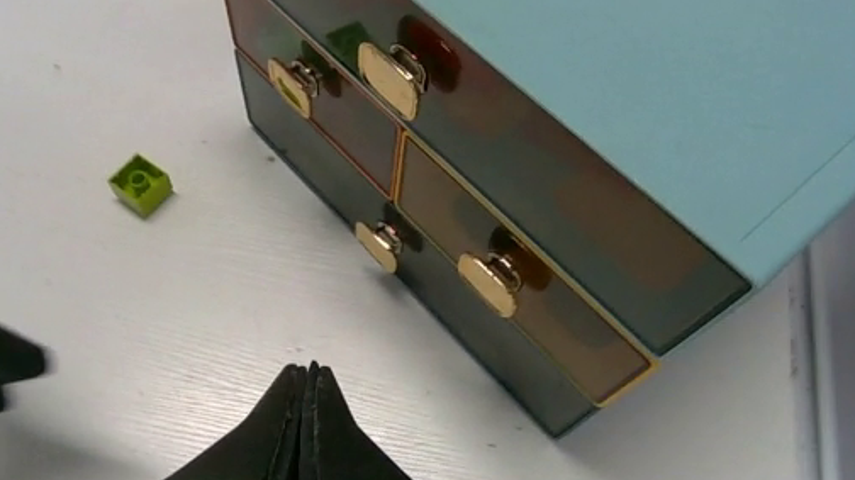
**Question:** Taking the small green lego at pixel (141, 184) as reference, does the drawer at pixel (492, 340) lie to the right or left of it in the picture?
**Answer:** right

**Question:** Is the small green lego at pixel (141, 184) less wide than 8 cm?
**Answer:** yes

**Question:** The tan knob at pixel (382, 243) is the destination. Which way should the small green lego at pixel (141, 184) be pushed: left or right?
**Answer:** right

**Question:** The drawer at pixel (492, 340) won't move. To reach it, does the tan knob go up or down in the image?
**Answer:** down

**Question:** Looking from the drawer at pixel (492, 340) in the image, is the small green lego at pixel (141, 184) up or down?
**Answer:** up

